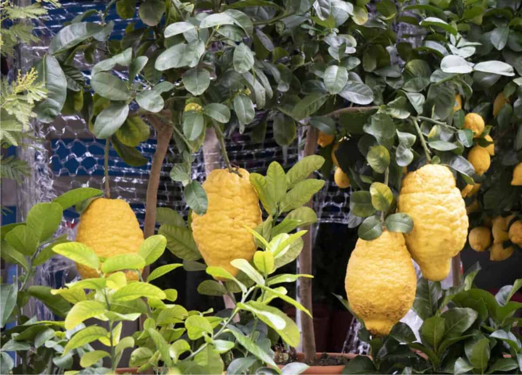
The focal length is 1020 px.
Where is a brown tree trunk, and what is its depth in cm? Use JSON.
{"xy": [307, 268], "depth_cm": 194.6}
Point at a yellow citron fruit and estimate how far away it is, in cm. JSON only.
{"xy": [433, 218], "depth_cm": 153.4}
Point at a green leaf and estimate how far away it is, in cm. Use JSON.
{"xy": [52, 88], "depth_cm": 146.4}
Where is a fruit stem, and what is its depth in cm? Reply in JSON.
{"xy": [106, 168], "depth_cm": 157.9}
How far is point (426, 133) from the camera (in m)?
1.664
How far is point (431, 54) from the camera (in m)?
1.754
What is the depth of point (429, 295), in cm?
184.6
